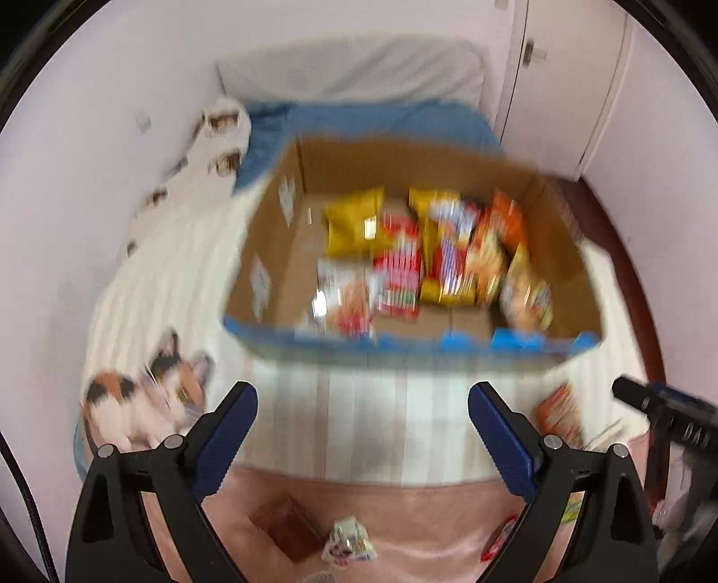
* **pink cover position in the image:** (404, 515)
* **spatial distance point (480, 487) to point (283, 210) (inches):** 15.0
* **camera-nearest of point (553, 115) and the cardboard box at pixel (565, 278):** cardboard box at pixel (565, 278)
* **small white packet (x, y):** (348, 542)
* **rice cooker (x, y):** not visible
